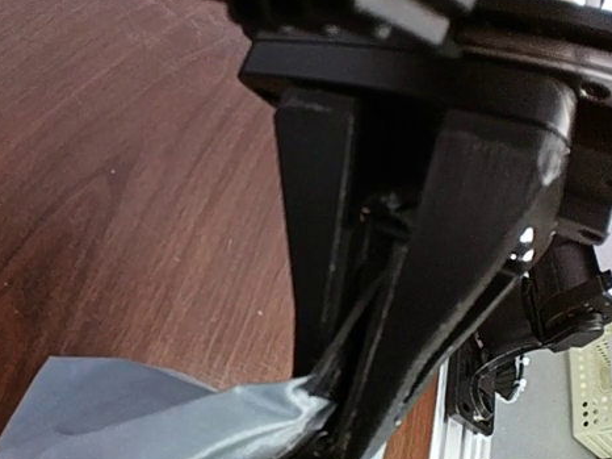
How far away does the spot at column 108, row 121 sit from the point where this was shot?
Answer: 0.220 meters
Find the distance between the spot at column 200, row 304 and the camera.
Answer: 0.216 meters
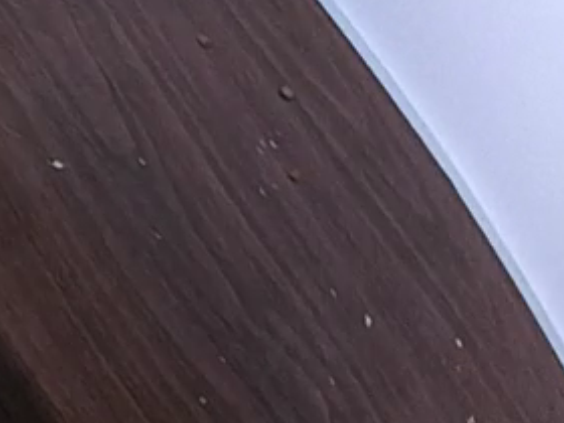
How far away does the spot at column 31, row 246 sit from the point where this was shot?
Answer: 0.355 meters
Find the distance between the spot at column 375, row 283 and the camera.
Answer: 0.474 meters
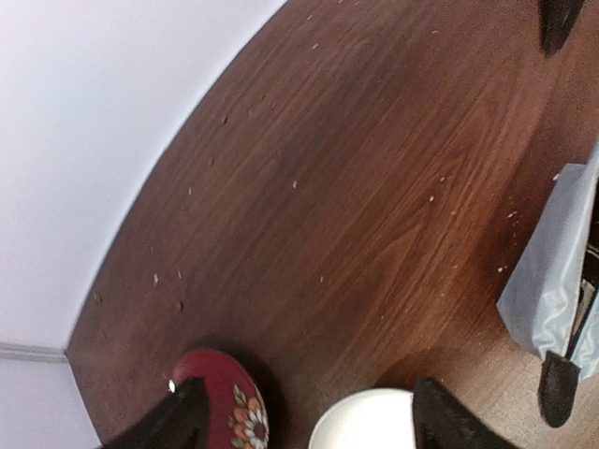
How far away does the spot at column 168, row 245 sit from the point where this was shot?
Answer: 0.429 meters
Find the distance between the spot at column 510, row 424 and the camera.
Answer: 0.190 meters
